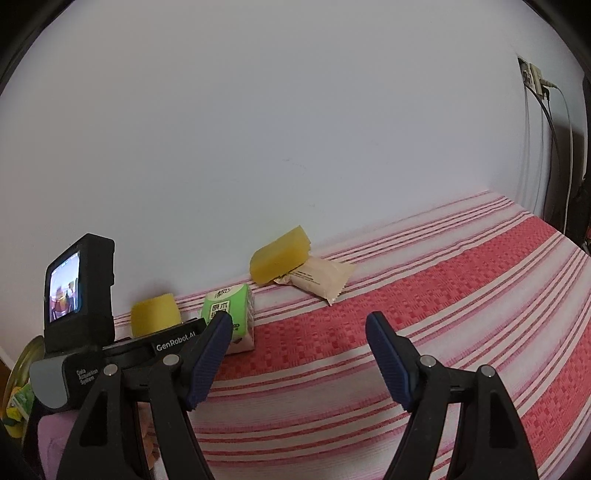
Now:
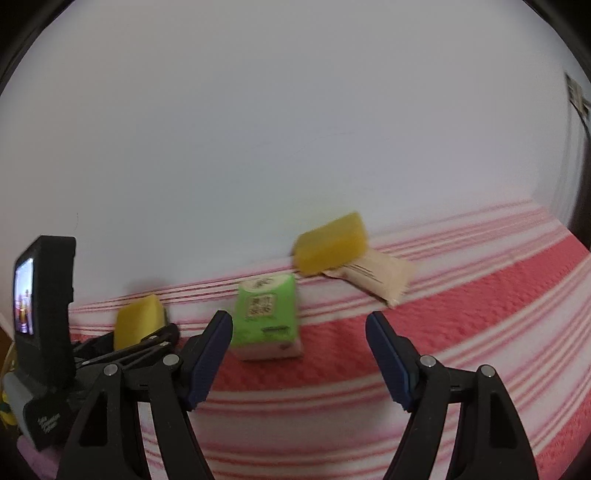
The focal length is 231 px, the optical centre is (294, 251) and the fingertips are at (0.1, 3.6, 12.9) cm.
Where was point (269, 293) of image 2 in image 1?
[225, 300]
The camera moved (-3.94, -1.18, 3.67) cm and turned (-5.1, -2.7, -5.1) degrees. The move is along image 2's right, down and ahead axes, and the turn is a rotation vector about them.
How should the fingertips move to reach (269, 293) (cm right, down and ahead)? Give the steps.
Match in image 1: (225, 300)
Lens distortion: small
Without the rotation = (225, 300) rotated by (5.1, 2.7, 5.1) degrees = (234, 273)
Parallax in x = 234 - 269 = -35 px
Pixels from centre = 234 - 294 = -60 px
Depth = (focal length × move right - pixels from centre × move ahead) / parallax = (231 × (-3.94) - (-60) × 3.67) / (-35) = (-910.14 - (-220.2)) / (-35) = -689.94 / (-35) = 19.7 cm
Right of the camera = (x - centre x) × depth / focal length = (269 - 294) × 19.7 / 231 = -2.1 cm
Down from the camera = (y - centre y) × depth / focal length = (293 - 251) × 19.7 / 231 = 3.6 cm
Offset = (right, down, depth) - fingertips = (-2.1, 3.6, 19.7) - (0.1, 3.6, 12.9) = (-2.2, 0.0, 6.8) cm
Would closing now pinch that exact spot? no
